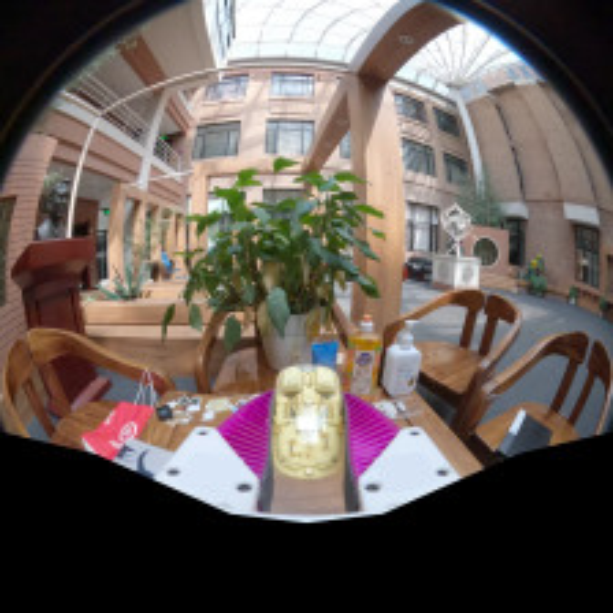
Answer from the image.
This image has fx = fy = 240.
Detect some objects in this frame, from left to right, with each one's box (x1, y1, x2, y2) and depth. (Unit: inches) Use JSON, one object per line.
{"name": "wooden chair", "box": [194, 304, 358, 394], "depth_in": 40.2}
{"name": "orange dish soap bottle", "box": [345, 315, 383, 402], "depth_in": 20.3}
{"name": "wooden chair", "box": [383, 290, 523, 432], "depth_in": 37.0}
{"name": "white pump bottle", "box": [383, 320, 421, 397], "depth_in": 21.3}
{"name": "white sculpture", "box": [441, 203, 473, 257], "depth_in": 195.4}
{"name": "green potted plant", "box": [457, 167, 506, 227], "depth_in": 241.4}

